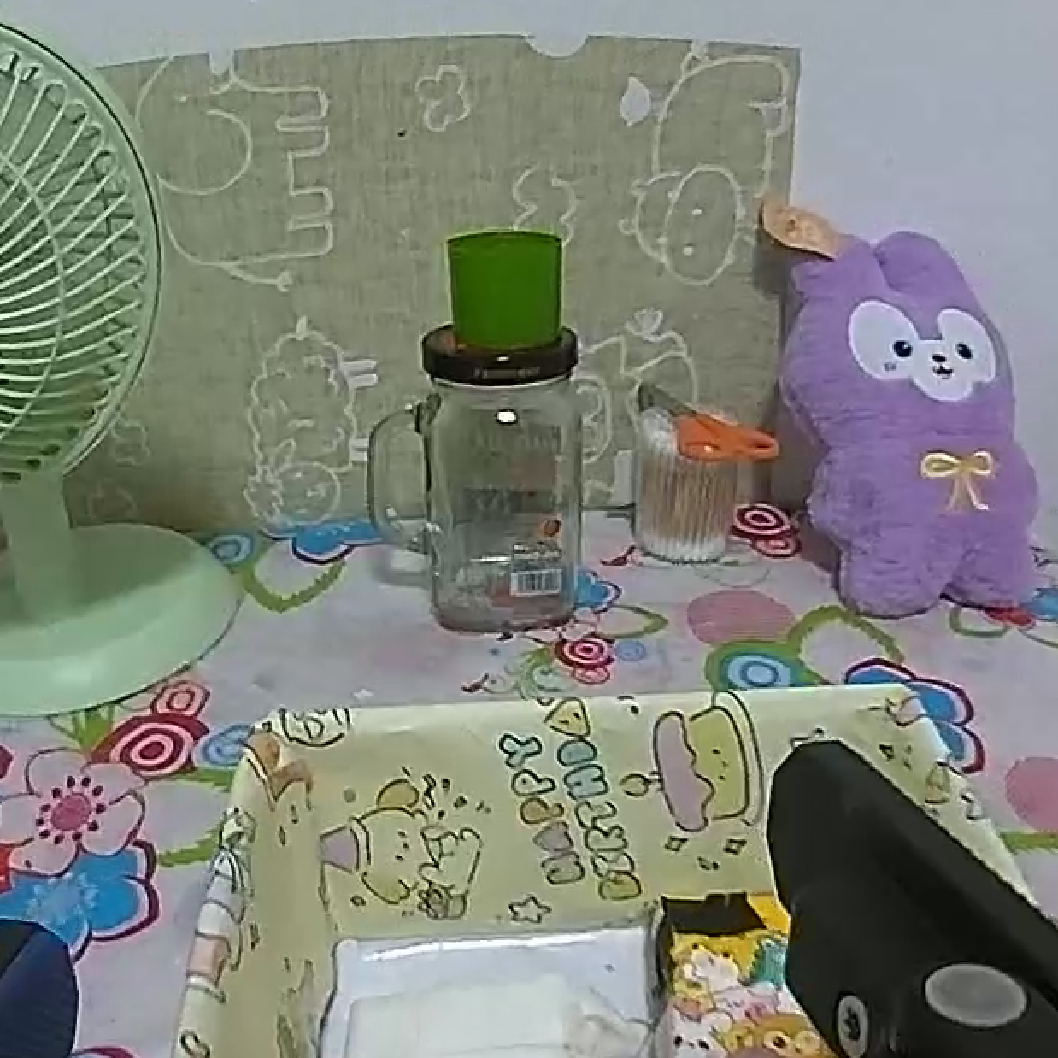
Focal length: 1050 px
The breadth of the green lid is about 5.0 cm.
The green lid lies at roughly 44.4 cm from the camera.
